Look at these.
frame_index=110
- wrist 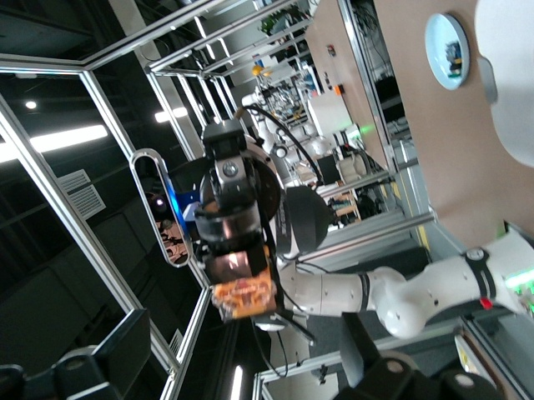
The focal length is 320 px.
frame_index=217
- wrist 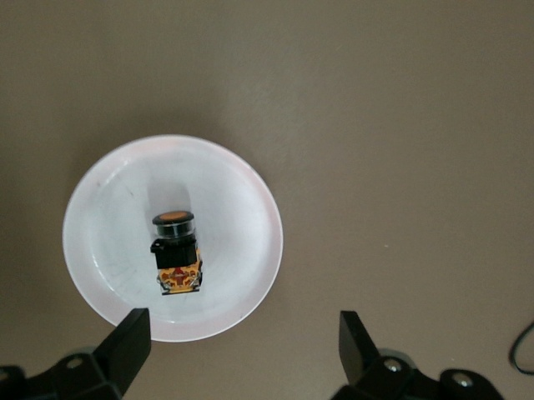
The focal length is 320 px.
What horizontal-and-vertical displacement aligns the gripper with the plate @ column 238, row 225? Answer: 1.6 cm to the left / 2.2 cm up
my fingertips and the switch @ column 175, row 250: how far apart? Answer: 12.4 cm
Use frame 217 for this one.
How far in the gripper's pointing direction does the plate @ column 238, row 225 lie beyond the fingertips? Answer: 13.5 cm
